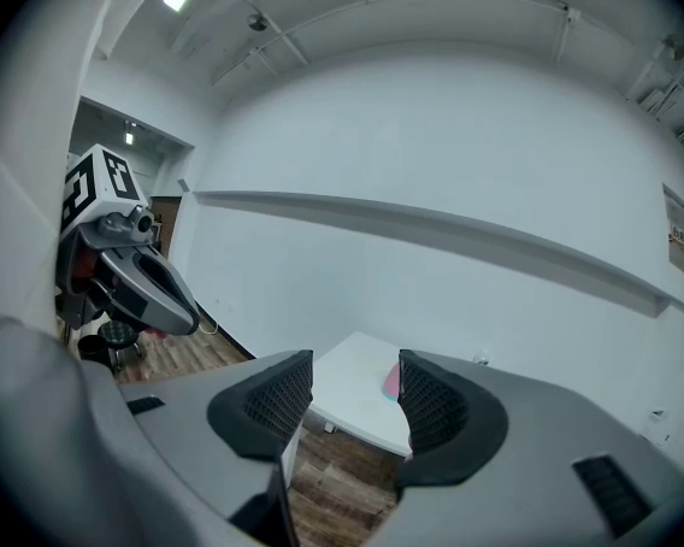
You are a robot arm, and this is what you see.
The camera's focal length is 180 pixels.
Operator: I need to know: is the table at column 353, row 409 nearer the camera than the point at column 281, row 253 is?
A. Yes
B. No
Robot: A.
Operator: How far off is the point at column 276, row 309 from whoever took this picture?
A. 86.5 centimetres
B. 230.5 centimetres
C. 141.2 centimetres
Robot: C.
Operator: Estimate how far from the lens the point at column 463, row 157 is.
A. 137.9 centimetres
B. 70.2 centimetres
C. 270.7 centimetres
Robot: B.
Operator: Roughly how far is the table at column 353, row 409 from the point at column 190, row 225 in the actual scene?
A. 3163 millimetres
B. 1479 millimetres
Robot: A.
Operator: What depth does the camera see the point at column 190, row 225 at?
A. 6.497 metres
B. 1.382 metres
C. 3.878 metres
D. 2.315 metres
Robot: D.
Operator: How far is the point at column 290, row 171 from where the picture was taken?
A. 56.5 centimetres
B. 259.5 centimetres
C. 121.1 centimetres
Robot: C.
